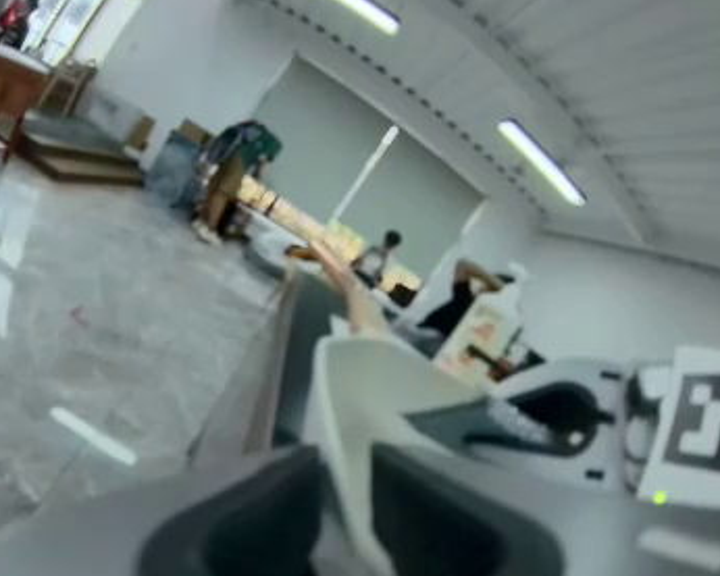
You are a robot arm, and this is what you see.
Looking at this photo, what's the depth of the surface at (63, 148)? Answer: 1.90 m
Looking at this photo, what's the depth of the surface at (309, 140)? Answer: 3.72 m
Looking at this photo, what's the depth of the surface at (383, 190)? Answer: 3.99 m
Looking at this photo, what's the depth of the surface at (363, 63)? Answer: 3.52 m
